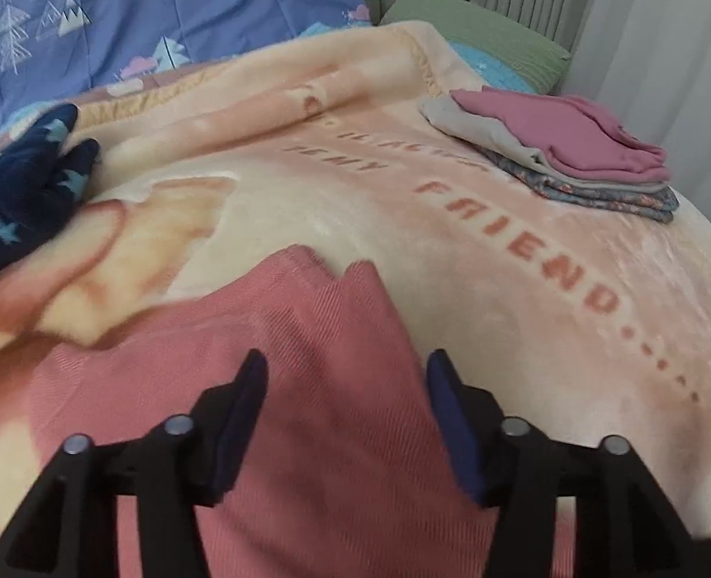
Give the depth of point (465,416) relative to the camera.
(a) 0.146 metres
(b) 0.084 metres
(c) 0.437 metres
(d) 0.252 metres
(b)
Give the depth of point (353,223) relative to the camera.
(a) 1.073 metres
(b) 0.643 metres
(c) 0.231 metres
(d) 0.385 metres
(c)
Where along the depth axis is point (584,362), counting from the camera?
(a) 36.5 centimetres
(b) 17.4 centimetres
(b)
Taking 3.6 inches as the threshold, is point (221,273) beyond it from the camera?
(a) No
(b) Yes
(b)
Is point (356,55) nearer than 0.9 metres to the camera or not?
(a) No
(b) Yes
(b)
